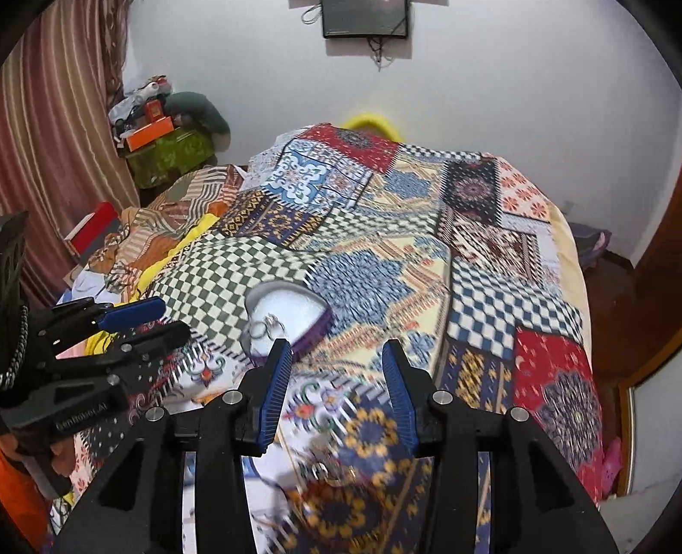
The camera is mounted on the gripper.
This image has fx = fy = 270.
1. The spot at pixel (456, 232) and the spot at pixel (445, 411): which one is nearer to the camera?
spot at pixel (445, 411)
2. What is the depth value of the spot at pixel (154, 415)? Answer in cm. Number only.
5.9
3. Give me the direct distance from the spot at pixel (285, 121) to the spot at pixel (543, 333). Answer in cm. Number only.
151.1
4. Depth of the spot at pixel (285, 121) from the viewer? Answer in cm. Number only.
128.9
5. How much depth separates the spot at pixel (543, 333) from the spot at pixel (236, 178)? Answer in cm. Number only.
66.1
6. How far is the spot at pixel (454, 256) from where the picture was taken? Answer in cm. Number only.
34.6
